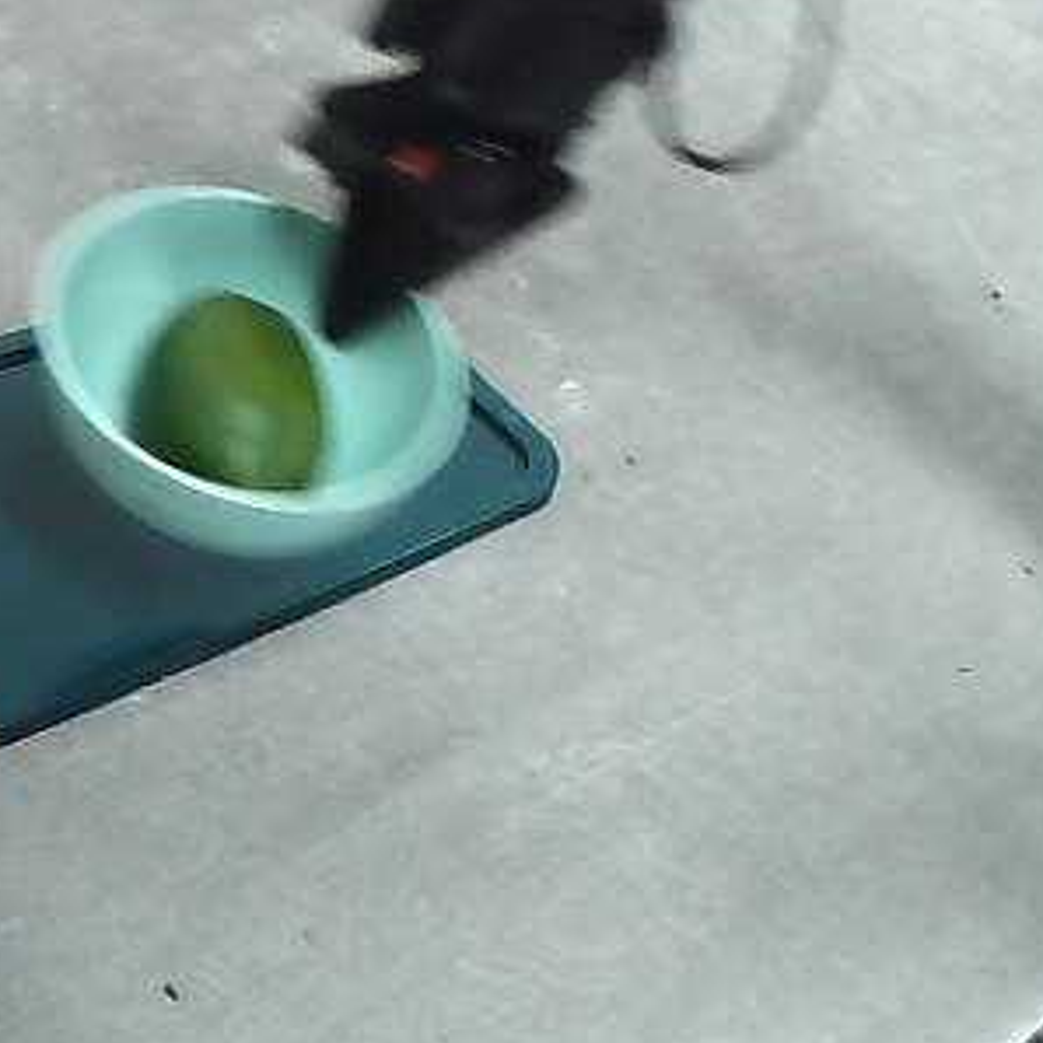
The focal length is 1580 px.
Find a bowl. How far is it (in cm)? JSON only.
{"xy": [134, 257], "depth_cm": 51.7}
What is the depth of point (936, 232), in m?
0.792
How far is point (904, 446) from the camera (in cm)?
67.0
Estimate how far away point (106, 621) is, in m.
0.509
